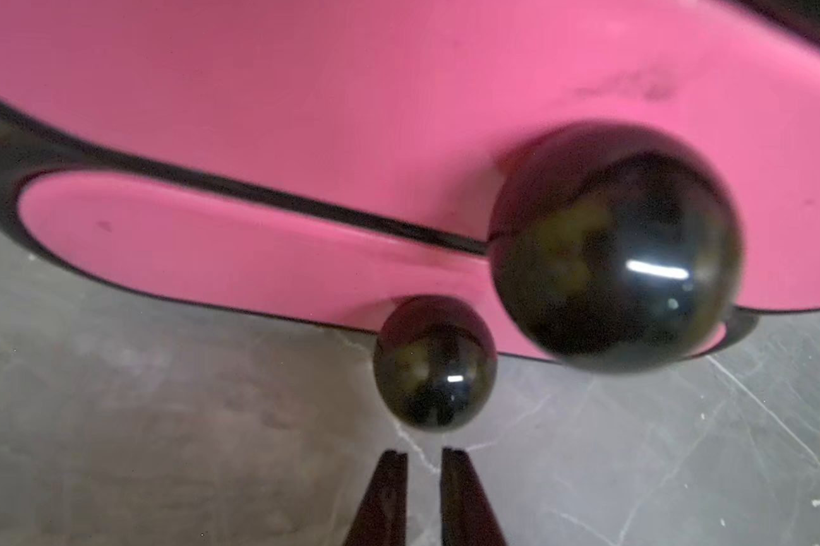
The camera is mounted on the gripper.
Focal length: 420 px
**Question:** Measure how far the knob located at (x=434, y=354) is from the gripper's fingertips. Reply in plain English.
**Answer:** Distance from the claw tips to the knob located at (x=434, y=354) is estimated at 2.5 centimetres.

